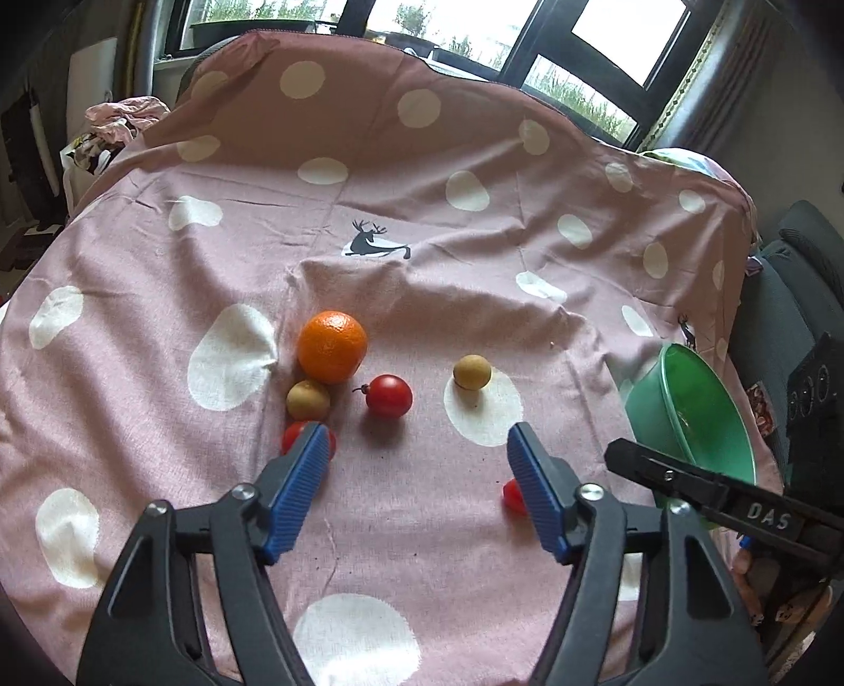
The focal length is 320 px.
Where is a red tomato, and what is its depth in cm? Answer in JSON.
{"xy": [388, 394], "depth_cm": 19.5}
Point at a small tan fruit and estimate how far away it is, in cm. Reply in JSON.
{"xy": [473, 372], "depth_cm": 23.3}
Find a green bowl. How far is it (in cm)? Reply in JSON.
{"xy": [699, 406], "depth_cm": 29.0}
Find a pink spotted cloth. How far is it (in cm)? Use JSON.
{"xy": [317, 172], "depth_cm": 36.6}
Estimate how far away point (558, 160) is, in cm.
46.7
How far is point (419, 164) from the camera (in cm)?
40.5
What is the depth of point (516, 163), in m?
0.439
